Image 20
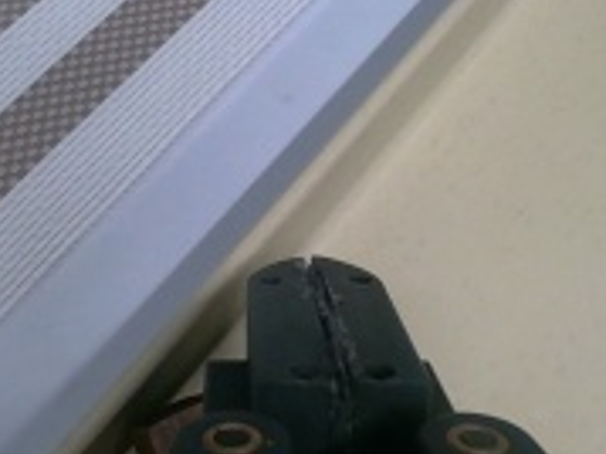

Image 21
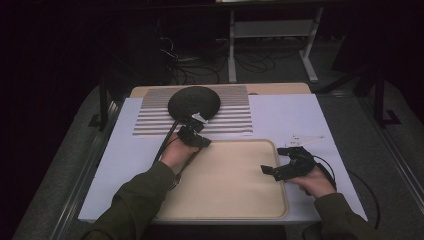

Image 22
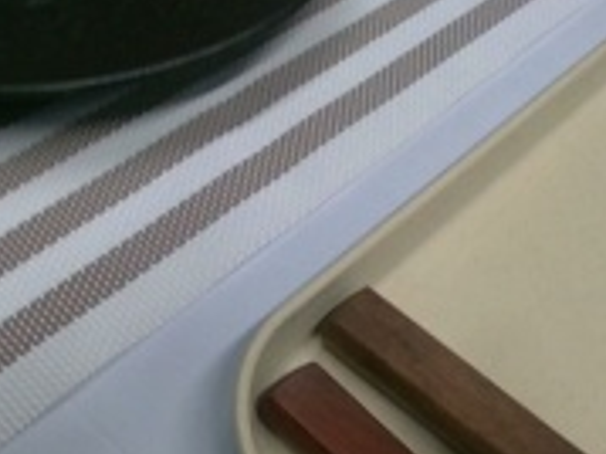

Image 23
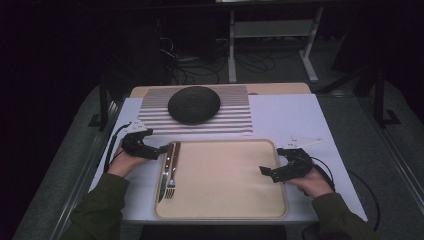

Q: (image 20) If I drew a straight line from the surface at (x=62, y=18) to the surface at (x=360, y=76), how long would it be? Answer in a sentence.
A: A string stretched from the surface at (x=62, y=18) to the surface at (x=360, y=76) would measure 0.057 m.
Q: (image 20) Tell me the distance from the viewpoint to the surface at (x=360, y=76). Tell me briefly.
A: The depth of the surface at (x=360, y=76) is 0.145 m.
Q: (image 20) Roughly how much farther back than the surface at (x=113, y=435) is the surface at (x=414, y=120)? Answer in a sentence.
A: From the viewpoint, the surface at (x=414, y=120) is farther than the surface at (x=113, y=435) by approximately 0.035 m.
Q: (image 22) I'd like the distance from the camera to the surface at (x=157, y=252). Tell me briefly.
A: The depth at the surface at (x=157, y=252) is 0.185 m.
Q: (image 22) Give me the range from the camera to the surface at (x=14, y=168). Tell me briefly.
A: The surface at (x=14, y=168) sits 0.199 m from the camera.
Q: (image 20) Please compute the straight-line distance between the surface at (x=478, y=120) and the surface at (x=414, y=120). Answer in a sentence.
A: Measured point to point, the surface at (x=478, y=120) and the surface at (x=414, y=120) are 0.013 m apart.
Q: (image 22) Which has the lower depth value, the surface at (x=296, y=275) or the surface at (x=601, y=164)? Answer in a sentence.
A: For the surface at (x=296, y=275) versus the surface at (x=601, y=164), closer to the camera is the surface at (x=296, y=275).
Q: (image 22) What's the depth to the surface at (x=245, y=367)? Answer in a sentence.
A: Seen from the camera, the surface at (x=245, y=367) lies at a depth of 0.150 m.
